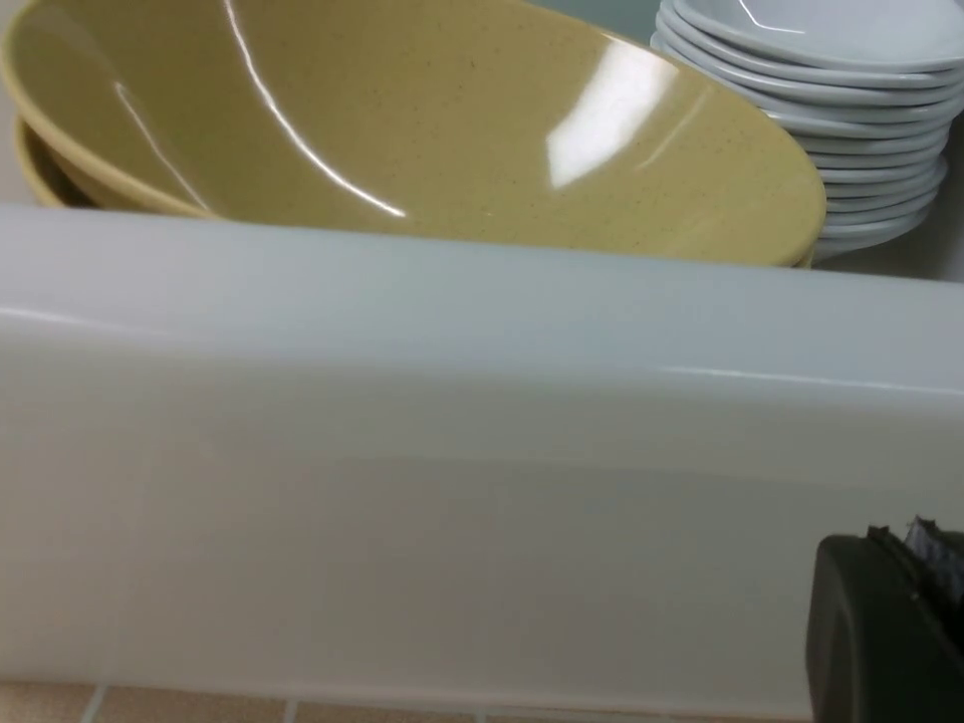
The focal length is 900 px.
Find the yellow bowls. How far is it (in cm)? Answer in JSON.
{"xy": [433, 132], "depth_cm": 34.9}
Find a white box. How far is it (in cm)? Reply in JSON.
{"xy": [511, 422], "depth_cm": 12.5}
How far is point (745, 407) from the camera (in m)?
0.126
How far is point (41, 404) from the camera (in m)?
0.126
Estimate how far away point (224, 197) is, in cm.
30.9
